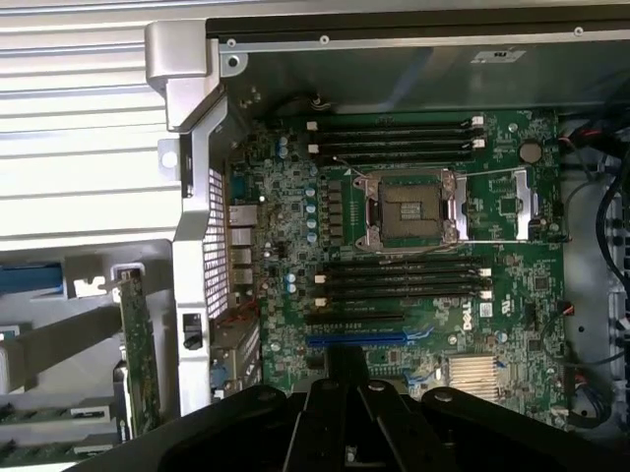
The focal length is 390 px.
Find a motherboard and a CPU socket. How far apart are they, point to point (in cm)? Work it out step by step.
Motherboard: at (399, 235), depth: about 35.5 cm
CPU socket: at (411, 206), depth: about 35.6 cm
Gap across the image: about 3.0 cm
Depth gap = 35.6 - 35.5 = 0.1 cm
Total distance = sqrt(gap across the image^2 + depth gap^2) = sqrt(3.0^2 + 0.1^2) = 3.0 cm
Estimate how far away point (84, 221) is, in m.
0.382
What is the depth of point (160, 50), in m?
0.208
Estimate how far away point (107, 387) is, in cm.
37.2
